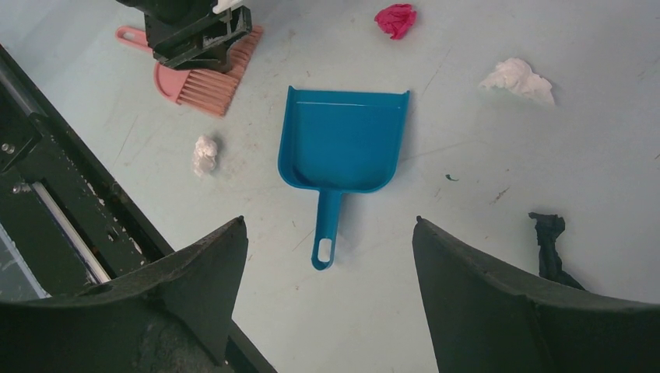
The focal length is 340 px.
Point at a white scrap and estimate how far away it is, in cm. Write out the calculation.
Location: (512, 77)
Opposite edges: (517, 94), (525, 62)
Apparent span = sqrt((525 - 517)**2 + (94 - 62)**2) = 33 px
Real span ~ 3.1 cm
Distance = focal length * real span / apparent span = 340 * 3.1 / 33 = 31.9 cm
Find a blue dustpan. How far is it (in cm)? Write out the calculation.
Location: (342, 131)
Opposite edges: (322, 268), (348, 92)
Apparent span = sqrt((348 - 322)**2 + (268 - 92)**2) = 178 px
Real span ~ 18.2 cm
Distance = focal length * real span / apparent span = 340 * 18.2 / 178 = 34.8 cm
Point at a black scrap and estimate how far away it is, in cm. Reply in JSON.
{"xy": [551, 224], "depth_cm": 28.4}
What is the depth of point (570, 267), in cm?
28.6
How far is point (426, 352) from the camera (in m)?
0.298
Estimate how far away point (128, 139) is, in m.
0.404
